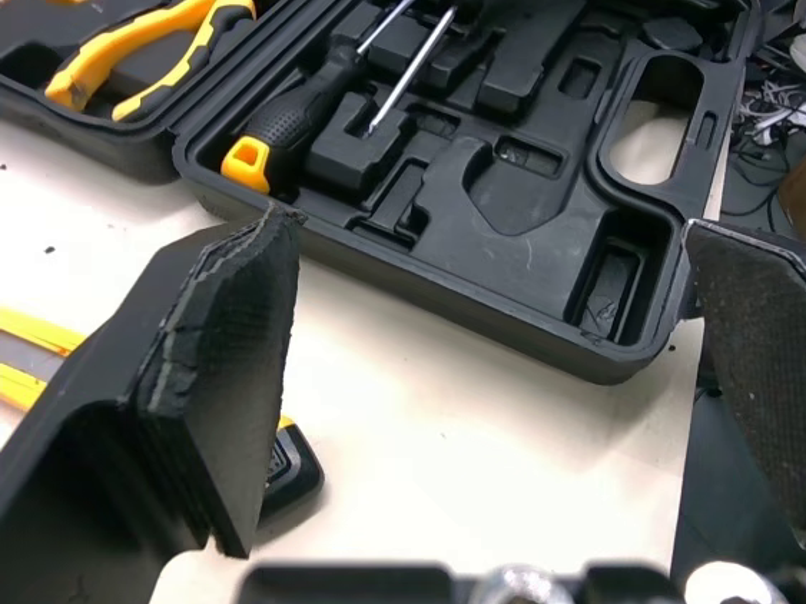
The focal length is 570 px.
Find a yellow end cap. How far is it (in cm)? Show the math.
Location: (246, 159)
Opposite edges: (242, 184), (261, 142)
Size in the image = sqrt((261 - 242)^2 + (184 - 142)^2) = 46 px
Actual size: about 1.7 cm
Depth = focal length * actual size / size in the image = 570 * 1.7 / 46 = 21.1 cm
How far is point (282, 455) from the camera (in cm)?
16.9
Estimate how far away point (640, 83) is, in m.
0.266
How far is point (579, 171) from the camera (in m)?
0.224
